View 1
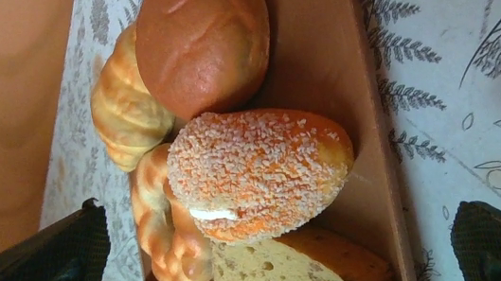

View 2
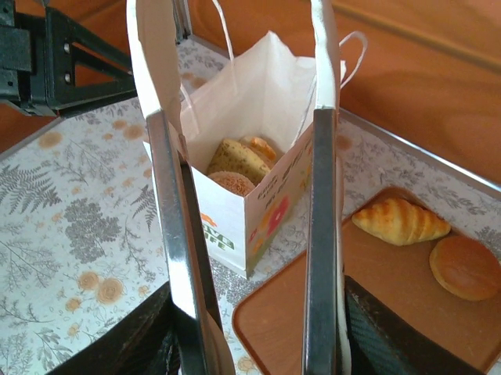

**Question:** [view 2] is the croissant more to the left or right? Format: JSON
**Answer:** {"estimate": "right"}

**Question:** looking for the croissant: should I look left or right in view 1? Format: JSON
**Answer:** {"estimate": "left"}

